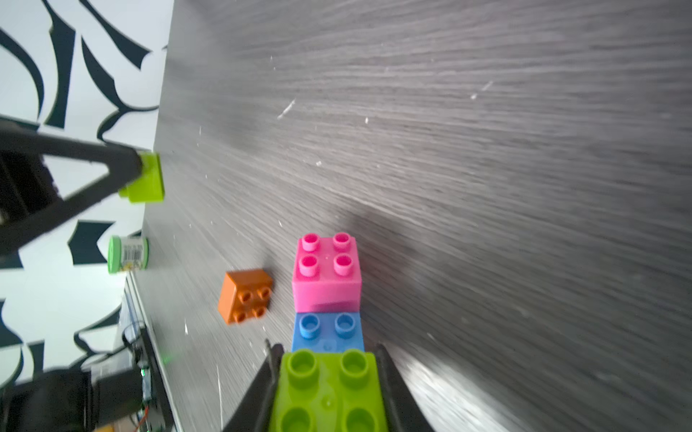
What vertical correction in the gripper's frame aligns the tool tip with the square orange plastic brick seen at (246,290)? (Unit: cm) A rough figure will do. 4 cm down.
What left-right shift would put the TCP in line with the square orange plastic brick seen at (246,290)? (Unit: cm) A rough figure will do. 7 cm to the left.
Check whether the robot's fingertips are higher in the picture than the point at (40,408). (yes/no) Yes.
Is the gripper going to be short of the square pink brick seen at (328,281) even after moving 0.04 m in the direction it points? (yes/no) No.
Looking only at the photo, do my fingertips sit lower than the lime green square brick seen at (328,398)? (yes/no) No.
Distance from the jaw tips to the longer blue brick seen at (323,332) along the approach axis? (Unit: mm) Approximately 8 mm.
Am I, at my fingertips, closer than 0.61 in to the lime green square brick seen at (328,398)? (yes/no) No.
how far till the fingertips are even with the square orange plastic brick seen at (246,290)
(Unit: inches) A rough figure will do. Approximately 3 in.
